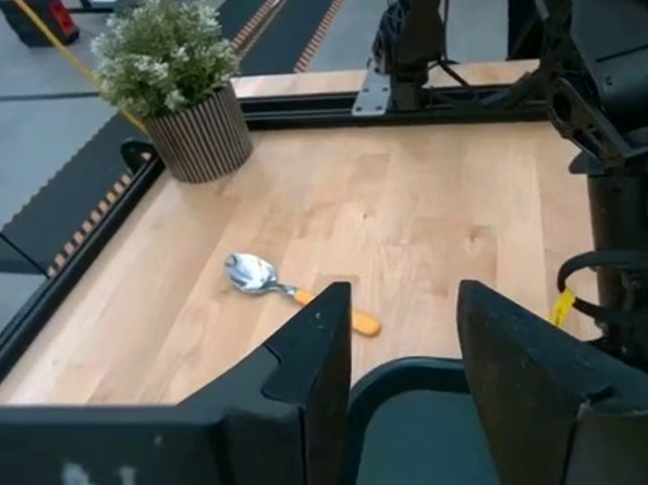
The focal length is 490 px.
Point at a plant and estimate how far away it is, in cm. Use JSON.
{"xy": [163, 51], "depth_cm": 56.7}
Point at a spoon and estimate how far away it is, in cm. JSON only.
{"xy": [253, 276], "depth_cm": 50.9}
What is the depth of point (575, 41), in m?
0.276
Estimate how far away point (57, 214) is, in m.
2.138
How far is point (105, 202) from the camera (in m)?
2.134
